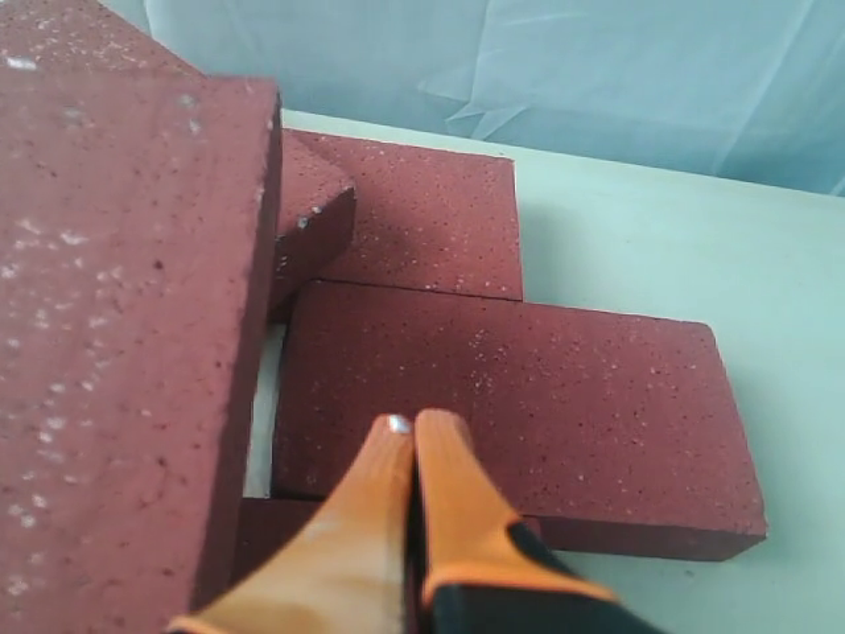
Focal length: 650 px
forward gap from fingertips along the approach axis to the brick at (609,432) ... 7.1 inches
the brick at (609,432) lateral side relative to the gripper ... right
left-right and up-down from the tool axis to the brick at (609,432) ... right 3.8 inches, down 4.3 inches
